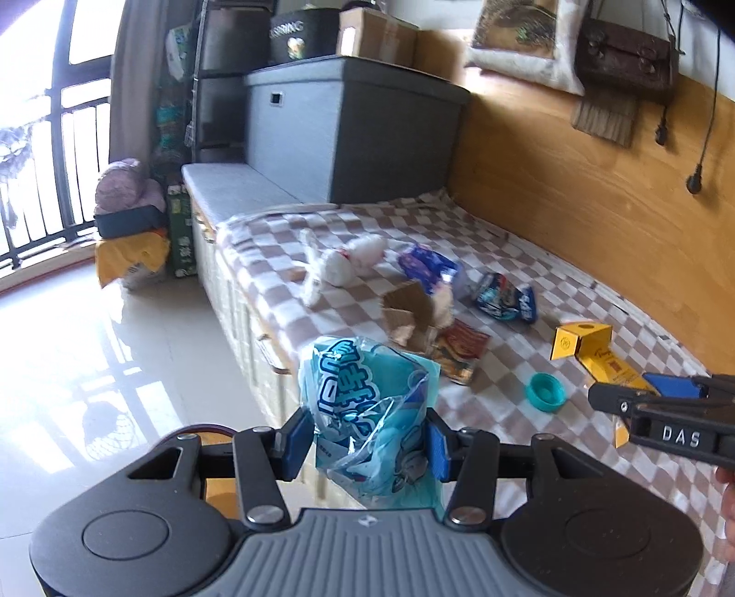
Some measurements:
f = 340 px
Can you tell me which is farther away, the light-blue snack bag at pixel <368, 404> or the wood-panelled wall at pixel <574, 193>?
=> wood-panelled wall
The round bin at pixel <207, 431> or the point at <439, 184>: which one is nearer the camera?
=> round bin at pixel <207, 431>
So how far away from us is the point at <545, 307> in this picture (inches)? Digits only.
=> 21.3
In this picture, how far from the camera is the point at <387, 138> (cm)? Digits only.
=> 66.8
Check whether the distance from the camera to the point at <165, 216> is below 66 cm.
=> No
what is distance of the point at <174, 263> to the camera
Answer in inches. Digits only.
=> 53.3
